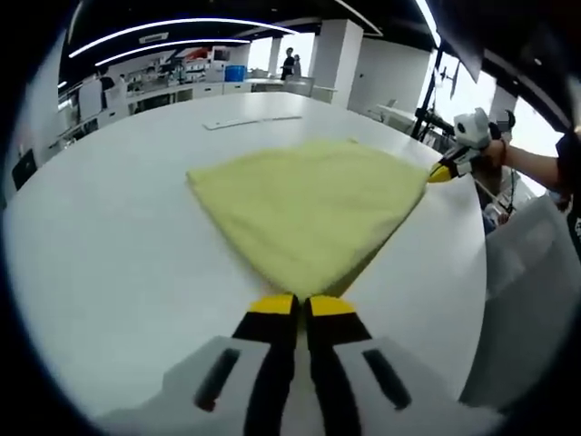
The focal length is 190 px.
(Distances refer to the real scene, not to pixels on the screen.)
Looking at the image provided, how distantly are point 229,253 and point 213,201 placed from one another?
0.229ft

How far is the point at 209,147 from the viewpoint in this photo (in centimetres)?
30.0

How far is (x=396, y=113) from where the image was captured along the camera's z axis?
180.7 cm

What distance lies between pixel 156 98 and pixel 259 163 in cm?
316.4

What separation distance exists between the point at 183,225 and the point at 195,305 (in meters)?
0.085

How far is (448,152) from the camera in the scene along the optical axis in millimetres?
301

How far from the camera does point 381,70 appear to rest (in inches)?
143.16

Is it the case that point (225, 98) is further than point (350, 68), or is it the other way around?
point (350, 68)

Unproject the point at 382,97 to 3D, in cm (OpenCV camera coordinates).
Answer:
(220.2, -305.3, 401.5)

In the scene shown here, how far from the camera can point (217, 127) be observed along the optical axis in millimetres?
385

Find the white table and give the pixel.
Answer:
(109,236)

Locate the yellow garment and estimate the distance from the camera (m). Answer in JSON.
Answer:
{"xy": [309, 204], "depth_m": 0.209}

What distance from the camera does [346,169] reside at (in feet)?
0.942

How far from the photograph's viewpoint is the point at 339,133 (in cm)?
45.8

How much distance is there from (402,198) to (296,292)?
0.215 metres

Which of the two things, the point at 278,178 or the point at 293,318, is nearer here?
the point at 293,318

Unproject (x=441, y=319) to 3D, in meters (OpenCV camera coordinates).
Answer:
(0.132, 0.097, 0.119)

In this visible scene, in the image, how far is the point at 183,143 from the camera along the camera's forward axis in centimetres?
30.8

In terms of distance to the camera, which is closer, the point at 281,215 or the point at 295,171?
the point at 281,215
